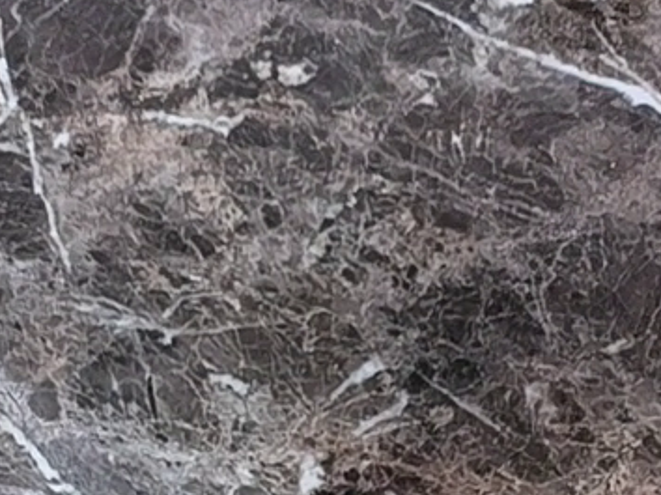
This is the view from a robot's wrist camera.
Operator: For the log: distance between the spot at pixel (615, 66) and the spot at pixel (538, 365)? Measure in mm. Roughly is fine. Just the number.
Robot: 135
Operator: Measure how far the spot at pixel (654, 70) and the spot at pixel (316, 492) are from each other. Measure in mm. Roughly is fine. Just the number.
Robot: 227
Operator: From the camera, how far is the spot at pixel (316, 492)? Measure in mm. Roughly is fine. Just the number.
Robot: 221
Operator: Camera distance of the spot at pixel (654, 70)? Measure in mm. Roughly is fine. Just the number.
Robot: 252
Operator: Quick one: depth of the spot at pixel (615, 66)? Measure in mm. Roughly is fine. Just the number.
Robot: 254
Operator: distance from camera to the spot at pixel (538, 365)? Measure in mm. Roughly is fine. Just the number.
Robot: 225
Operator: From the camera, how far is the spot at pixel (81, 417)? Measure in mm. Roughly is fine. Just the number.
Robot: 238
